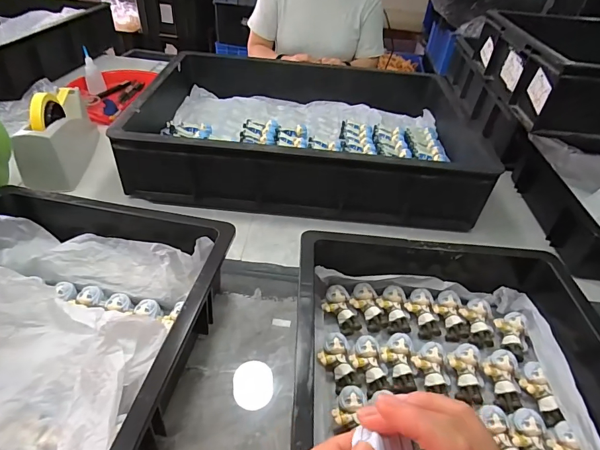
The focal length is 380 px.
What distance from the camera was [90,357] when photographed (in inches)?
13.21

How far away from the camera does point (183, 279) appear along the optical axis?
1.462 feet

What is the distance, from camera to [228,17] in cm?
214.2

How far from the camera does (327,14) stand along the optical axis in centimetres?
111.2

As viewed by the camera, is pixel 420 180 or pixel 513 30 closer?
pixel 420 180

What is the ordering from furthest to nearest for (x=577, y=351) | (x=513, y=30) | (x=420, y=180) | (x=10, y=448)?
(x=513, y=30)
(x=420, y=180)
(x=577, y=351)
(x=10, y=448)

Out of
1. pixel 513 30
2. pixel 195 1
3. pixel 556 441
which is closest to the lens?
pixel 556 441

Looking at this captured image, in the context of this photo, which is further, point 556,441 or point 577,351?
point 577,351

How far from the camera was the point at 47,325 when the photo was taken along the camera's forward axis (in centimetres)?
39.2

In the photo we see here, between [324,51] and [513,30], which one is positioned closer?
[513,30]

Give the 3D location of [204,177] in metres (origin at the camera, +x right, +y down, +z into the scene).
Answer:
(-0.148, -0.074, 0.581)

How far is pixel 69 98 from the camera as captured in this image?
685 mm

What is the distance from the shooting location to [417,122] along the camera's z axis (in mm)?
865

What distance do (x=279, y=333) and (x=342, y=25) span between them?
1.008 metres

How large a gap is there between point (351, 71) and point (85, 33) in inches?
29.33

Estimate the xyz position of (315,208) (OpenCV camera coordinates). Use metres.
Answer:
(0.026, -0.027, 0.619)

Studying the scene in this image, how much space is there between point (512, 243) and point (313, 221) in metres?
0.320

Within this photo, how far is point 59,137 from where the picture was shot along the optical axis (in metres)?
0.606

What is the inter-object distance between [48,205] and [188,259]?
0.708ft

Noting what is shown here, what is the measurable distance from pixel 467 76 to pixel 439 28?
116.2cm

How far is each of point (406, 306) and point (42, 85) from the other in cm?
84.7

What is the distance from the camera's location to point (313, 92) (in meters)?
0.906

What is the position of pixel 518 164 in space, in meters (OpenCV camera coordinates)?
(0.413, -0.115, 0.727)
